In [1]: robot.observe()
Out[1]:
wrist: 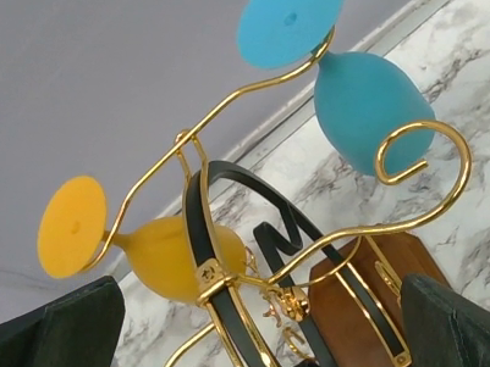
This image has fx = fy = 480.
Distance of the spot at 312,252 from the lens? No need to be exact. 240 mm
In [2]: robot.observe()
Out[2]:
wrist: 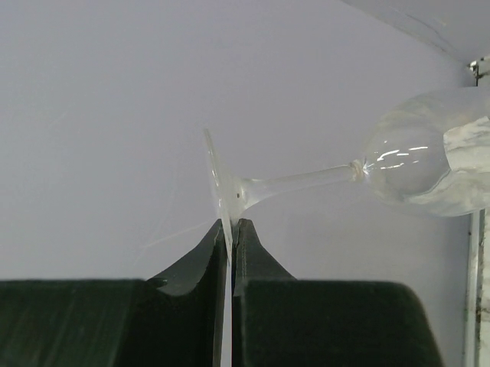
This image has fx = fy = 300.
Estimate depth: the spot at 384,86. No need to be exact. 442 mm
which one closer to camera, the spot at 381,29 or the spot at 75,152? the spot at 75,152
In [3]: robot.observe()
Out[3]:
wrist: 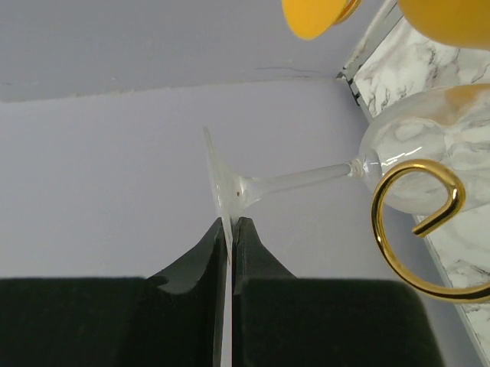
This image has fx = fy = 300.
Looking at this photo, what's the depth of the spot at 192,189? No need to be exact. 397 mm
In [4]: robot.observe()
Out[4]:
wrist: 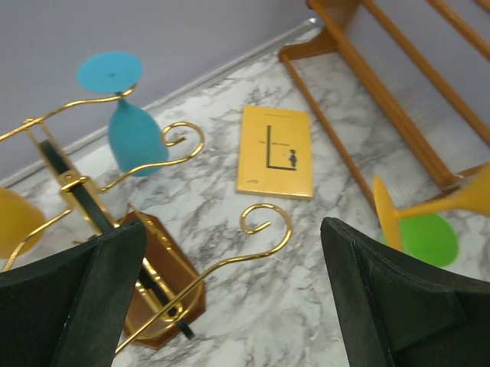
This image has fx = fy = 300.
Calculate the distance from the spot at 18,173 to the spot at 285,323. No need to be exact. 555 mm
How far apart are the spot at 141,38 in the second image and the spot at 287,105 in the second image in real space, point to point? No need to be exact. 182 mm
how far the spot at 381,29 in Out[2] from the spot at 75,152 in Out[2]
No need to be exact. 455 mm
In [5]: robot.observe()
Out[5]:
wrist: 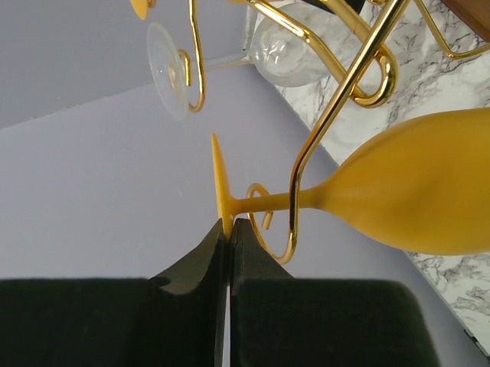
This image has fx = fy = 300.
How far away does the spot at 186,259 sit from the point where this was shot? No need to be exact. 92 mm
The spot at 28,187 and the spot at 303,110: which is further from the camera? the spot at 303,110
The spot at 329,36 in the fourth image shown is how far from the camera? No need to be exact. 757 mm
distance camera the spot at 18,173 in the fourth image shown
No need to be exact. 557 mm
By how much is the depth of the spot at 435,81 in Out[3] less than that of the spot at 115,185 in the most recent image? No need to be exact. 118 mm
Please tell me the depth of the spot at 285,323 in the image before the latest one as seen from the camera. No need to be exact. 481 mm
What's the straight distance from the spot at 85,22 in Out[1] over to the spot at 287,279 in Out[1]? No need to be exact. 297 mm
